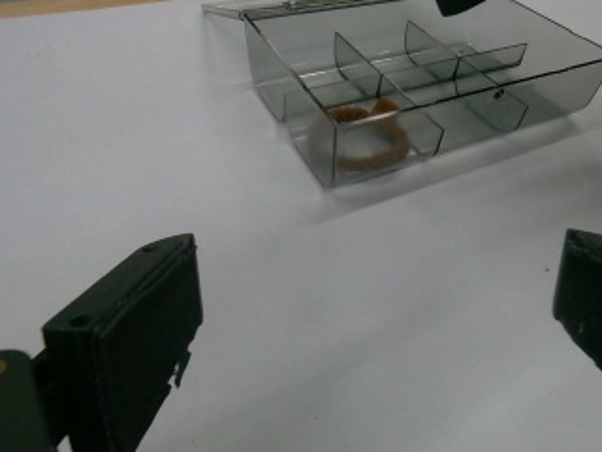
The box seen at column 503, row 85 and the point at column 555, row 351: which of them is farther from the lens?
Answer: the box seen at column 503, row 85
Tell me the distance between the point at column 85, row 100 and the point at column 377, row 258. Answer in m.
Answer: roughly 0.206 metres
